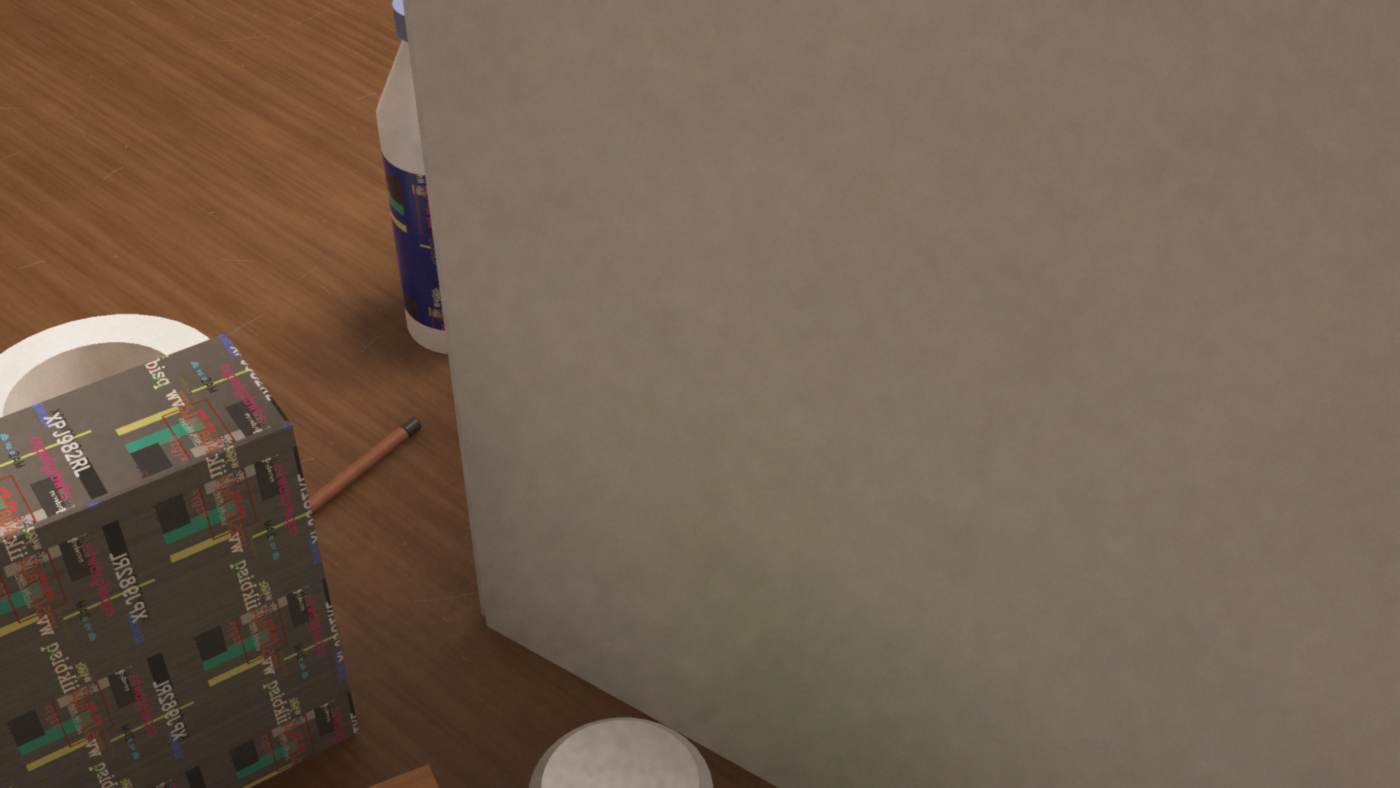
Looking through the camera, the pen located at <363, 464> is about 75 centimeters away.
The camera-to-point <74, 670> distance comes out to 54 centimeters.
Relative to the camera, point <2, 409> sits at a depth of 72 centimeters.
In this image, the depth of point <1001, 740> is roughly 54 centimeters.
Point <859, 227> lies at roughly 45 centimeters from the camera.
